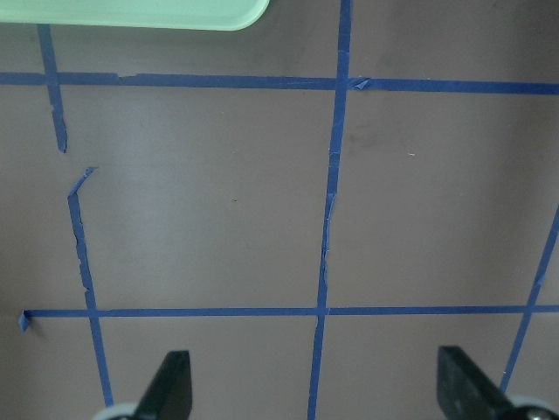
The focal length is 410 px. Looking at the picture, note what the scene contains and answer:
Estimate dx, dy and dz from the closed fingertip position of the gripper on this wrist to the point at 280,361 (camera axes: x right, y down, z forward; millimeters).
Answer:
(-12, 115, 306)

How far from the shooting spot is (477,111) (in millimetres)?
365

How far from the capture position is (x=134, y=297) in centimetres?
42.3

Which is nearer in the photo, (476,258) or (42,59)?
(42,59)

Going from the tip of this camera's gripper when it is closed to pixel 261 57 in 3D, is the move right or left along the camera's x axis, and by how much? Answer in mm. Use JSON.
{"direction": "left", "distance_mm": 28}

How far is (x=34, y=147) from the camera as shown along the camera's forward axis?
14.03 inches

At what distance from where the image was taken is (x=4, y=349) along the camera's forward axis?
0.440 metres

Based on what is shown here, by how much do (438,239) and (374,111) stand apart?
0.151m

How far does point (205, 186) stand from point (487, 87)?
0.880 ft

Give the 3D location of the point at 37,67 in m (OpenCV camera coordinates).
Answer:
(-0.199, -0.118, 0.331)

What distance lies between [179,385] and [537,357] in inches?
19.95

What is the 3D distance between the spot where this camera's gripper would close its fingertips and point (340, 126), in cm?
24.7

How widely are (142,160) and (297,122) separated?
5.65 inches

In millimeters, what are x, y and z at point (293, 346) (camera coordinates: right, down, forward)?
(14, 153, 459)

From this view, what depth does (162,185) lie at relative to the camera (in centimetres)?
37.6

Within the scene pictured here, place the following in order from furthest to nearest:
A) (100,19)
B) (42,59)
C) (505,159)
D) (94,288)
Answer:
(94,288)
(505,159)
(42,59)
(100,19)

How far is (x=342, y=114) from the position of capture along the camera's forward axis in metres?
0.359

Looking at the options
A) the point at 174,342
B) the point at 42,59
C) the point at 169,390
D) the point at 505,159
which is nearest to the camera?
the point at 169,390

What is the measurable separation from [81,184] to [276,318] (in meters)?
0.238

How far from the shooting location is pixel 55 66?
33.2 cm

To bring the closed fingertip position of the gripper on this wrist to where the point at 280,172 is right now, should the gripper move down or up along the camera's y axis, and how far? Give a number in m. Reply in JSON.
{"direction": "up", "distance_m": 0.094}

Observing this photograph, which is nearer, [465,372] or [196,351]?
[465,372]

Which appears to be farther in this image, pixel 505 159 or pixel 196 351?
pixel 196 351

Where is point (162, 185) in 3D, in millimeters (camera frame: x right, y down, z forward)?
(-109, -24, 376)

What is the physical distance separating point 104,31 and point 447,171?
0.324 m

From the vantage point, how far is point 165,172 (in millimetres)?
372

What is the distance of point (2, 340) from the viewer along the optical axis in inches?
17.12
